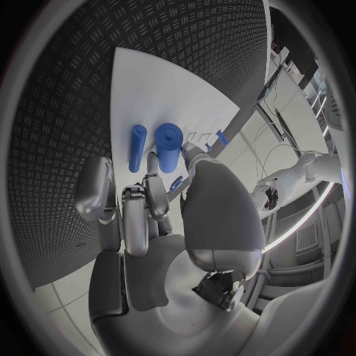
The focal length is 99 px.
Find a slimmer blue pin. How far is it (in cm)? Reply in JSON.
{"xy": [137, 147], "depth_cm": 8.9}
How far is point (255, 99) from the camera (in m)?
0.393
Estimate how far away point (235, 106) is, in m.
0.245
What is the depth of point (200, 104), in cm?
13.5
